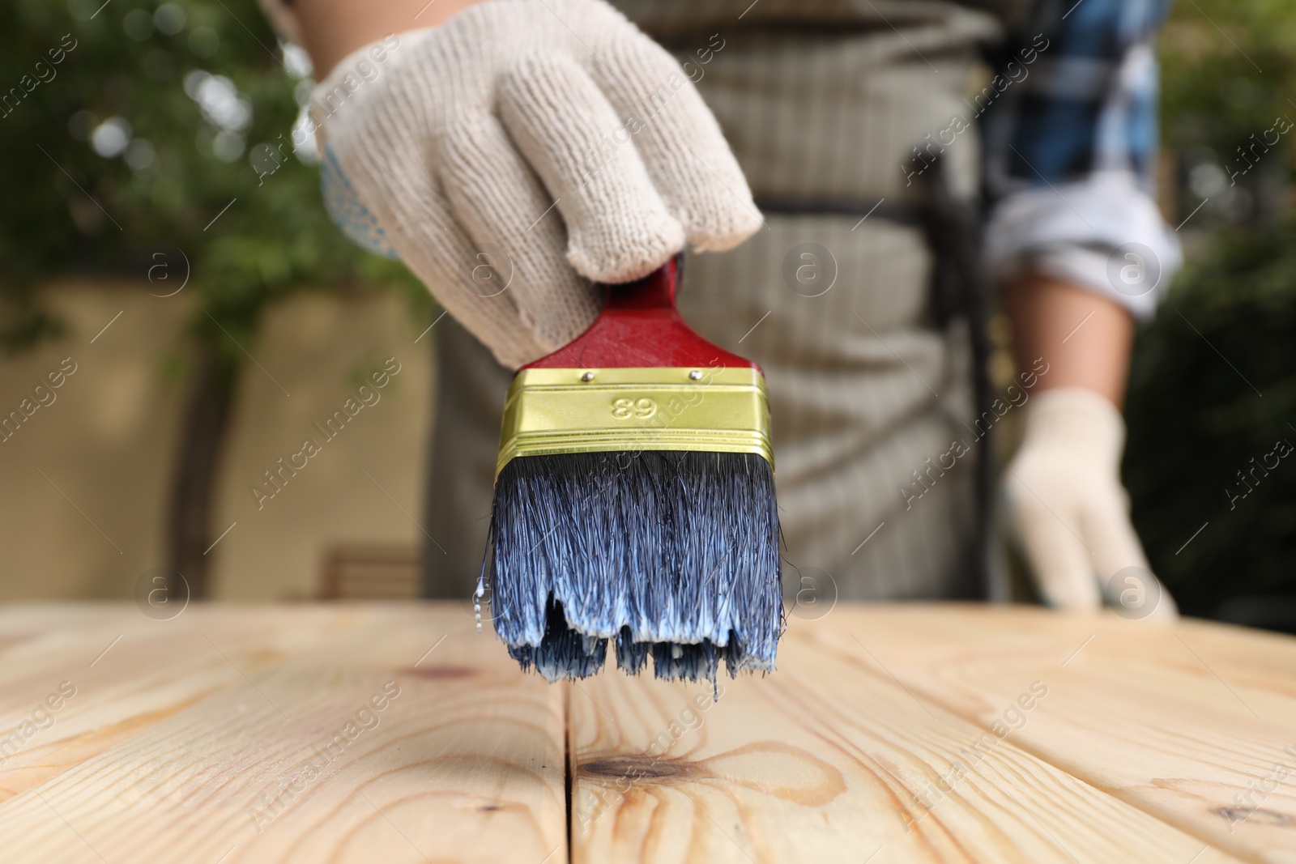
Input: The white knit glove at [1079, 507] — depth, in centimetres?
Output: 91.7 cm, roughly.
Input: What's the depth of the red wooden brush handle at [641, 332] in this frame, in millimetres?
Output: Approximately 496 mm.
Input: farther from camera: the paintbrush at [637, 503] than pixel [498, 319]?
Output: No.
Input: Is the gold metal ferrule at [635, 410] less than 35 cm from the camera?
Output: No.
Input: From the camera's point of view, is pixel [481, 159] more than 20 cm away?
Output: Yes.
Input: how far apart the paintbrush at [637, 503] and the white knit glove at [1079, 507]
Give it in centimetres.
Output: approx 51.1 cm
